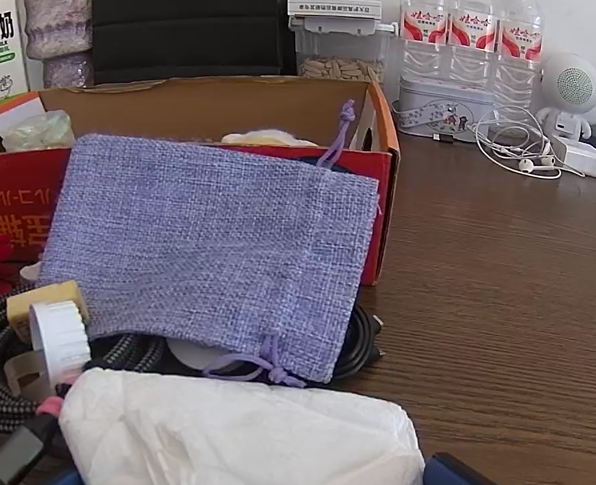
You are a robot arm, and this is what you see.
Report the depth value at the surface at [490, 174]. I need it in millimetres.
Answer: The z-distance from the camera to the surface at [490, 174] is 444 mm.
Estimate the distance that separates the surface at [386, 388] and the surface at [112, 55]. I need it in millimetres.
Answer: From the surface at [386, 388] to the surface at [112, 55] it is 590 mm.
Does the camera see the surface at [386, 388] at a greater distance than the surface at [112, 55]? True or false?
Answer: false
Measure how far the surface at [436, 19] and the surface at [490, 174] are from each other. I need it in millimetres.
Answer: Straight-line distance, the surface at [436, 19] to the surface at [490, 174]: 249 mm.
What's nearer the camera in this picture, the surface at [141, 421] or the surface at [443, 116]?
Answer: Between the surface at [141, 421] and the surface at [443, 116], the one that comes first in depth is the surface at [141, 421].
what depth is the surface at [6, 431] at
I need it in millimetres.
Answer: In this image, the depth of the surface at [6, 431] is roughly 139 mm.
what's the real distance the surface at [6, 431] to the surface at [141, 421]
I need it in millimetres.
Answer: The surface at [6, 431] and the surface at [141, 421] sit about 69 mm from each other.
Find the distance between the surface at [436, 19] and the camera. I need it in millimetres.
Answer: The camera sees the surface at [436, 19] at a depth of 565 mm.
